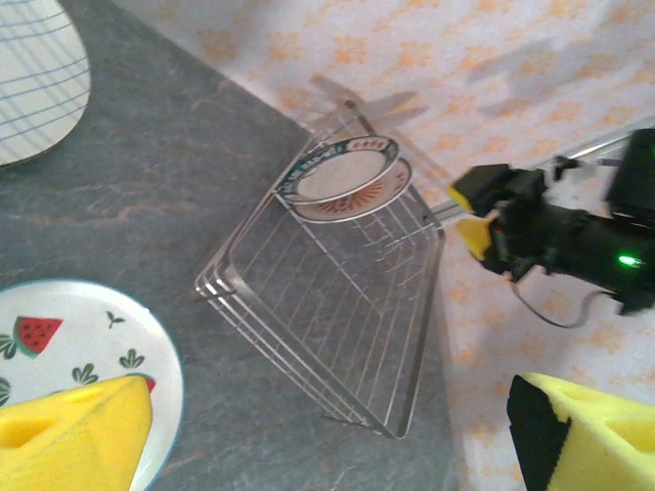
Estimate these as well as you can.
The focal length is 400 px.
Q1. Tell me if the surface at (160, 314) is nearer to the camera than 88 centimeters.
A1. yes

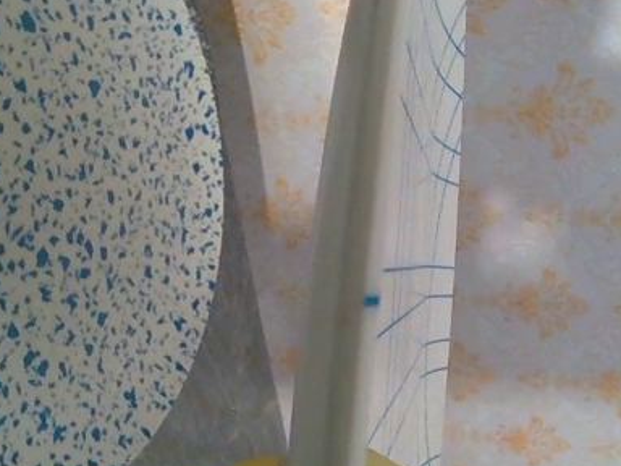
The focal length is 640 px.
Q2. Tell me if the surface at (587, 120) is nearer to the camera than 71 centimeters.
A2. yes

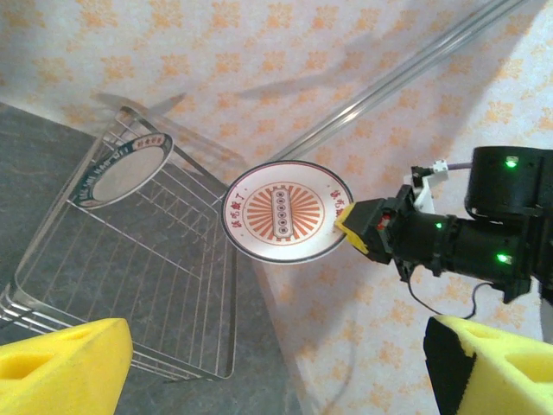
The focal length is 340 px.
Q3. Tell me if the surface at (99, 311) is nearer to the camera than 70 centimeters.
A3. yes

